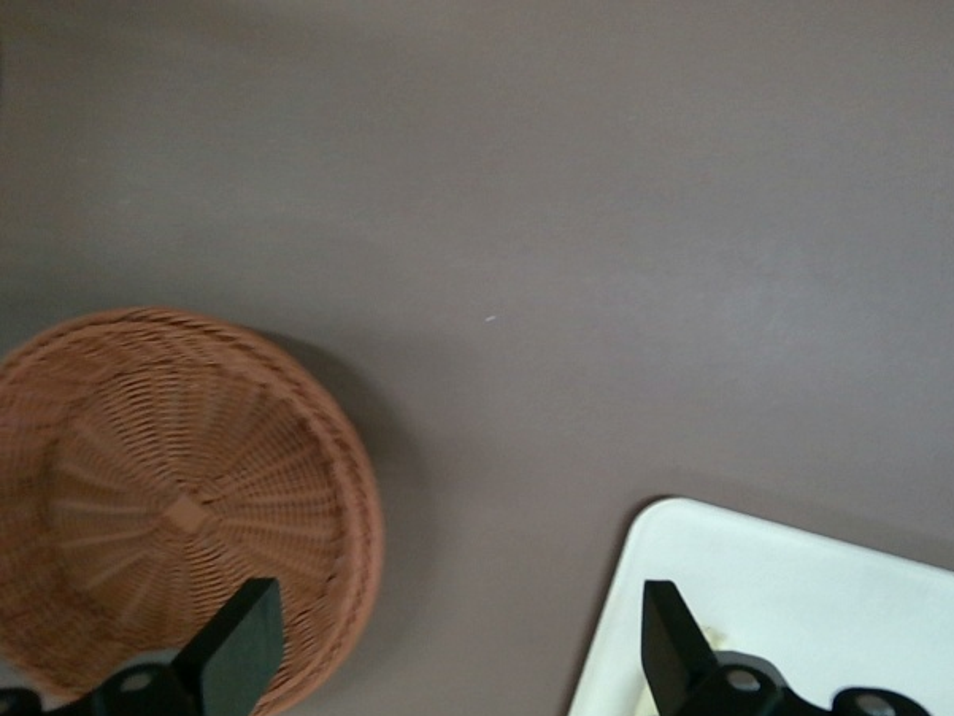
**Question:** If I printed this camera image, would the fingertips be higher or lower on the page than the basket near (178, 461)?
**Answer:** lower

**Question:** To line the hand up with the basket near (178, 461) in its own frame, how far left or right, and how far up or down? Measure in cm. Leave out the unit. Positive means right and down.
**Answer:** [-22.4, 4.4]

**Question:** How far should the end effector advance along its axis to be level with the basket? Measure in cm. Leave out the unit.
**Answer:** 27.0

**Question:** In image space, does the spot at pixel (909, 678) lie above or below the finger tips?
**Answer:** below

